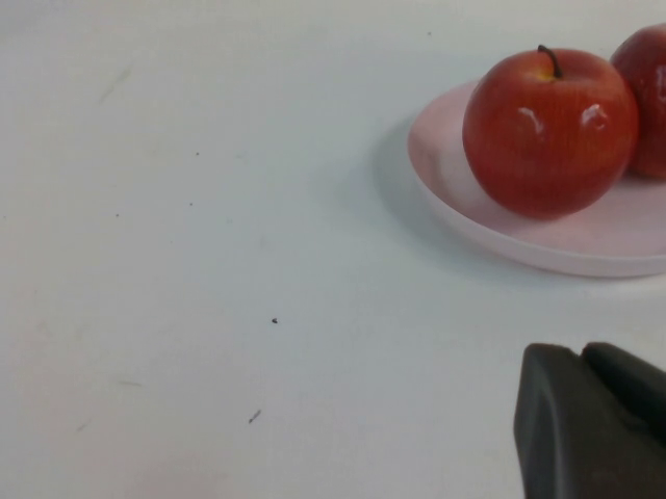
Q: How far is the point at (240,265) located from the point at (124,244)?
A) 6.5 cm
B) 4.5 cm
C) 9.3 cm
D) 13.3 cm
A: A)
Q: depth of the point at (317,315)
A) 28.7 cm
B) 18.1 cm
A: A)
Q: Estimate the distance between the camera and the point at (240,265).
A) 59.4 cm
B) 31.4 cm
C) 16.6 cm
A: B)
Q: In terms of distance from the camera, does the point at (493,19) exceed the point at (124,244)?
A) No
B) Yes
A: B)
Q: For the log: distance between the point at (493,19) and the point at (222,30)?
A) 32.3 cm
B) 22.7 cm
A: B)
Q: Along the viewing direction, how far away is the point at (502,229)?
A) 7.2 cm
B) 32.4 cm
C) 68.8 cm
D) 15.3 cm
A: B)
